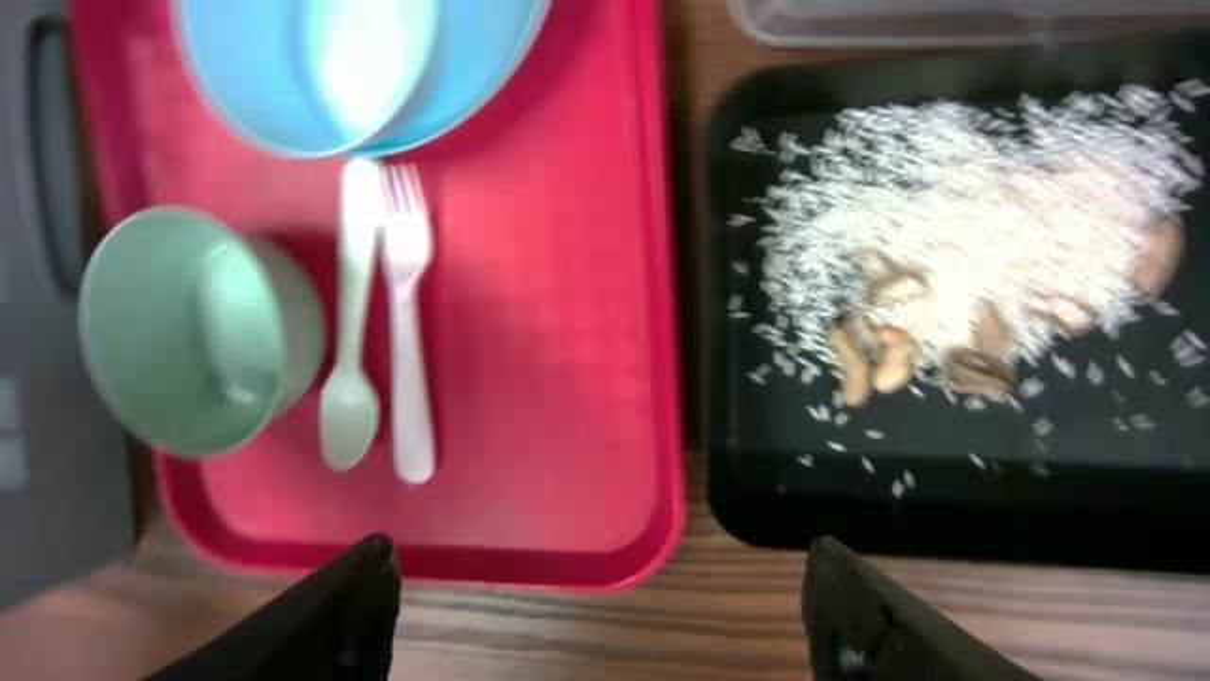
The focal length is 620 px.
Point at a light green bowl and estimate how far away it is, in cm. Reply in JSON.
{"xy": [199, 301], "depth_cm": 33.7}
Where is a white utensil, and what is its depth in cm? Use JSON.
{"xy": [405, 226], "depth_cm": 29.7}
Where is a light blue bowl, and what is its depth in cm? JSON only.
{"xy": [309, 65], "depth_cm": 29.8}
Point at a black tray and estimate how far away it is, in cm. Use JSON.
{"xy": [1106, 507], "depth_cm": 25.1}
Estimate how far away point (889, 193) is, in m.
0.251
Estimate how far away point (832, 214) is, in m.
0.257
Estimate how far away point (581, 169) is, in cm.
27.9
